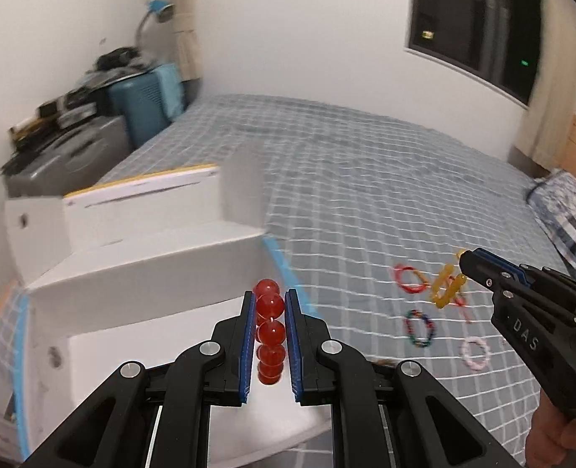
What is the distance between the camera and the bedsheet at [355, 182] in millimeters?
726 millimeters
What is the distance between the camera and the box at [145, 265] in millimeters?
265 millimeters
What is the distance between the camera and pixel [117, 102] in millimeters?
696 millimeters
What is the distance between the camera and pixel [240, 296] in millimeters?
382 millimeters
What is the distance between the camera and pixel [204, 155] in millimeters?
746 millimeters
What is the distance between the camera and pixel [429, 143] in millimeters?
947 millimeters
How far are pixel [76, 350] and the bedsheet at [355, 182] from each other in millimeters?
764 millimeters
